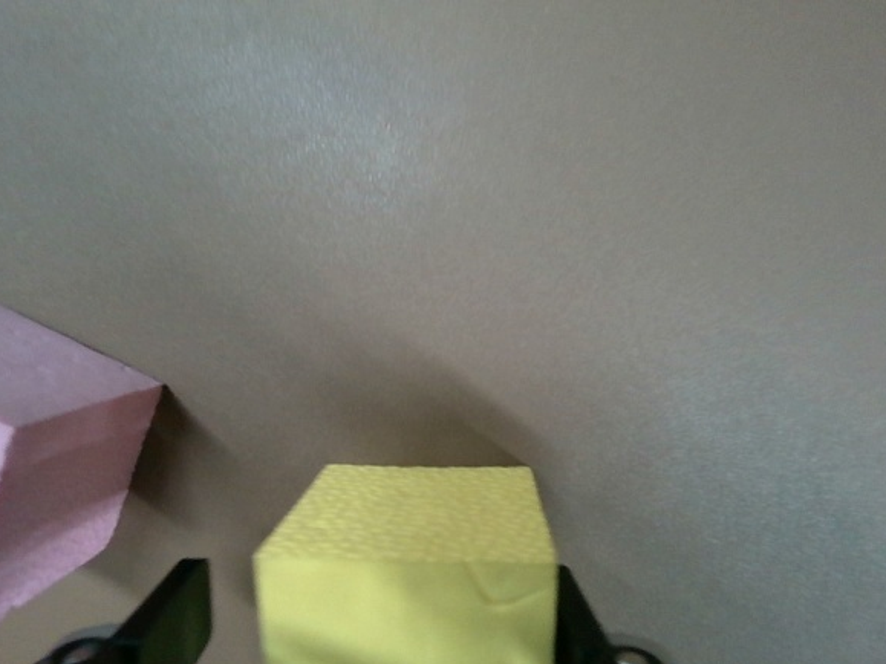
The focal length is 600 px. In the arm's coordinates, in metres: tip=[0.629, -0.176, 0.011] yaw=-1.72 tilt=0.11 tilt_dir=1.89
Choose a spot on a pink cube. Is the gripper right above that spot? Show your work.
Pink cube: at (17, 458)
Spot straight below the gripper: (374, 597)
Offset right in the image ≈ -0.070 m
Offset up in the image ≈ 0.050 m
Image right, in the arm's axes = (cos(yaw), sin(yaw)) = (cos(-1.72), sin(-1.72)) = (-0.149, -0.989)
Image up, in the arm's axes = (-sin(yaw), cos(yaw)) = (0.989, -0.149)
Move = offset right × image right + offset up × image up = -0.070 × (-0.149, -0.989) + 0.050 × (0.989, -0.149) = (0.060, 0.062) m
Target = tip + move = (0.629, -0.176) + (0.060, 0.062) = (0.689, -0.114) m
Distance to move = √(0.060² + 0.062²) = 0.086 m
Lined up (within 0.02 m)? 0.086 ≥ 0.02, so no
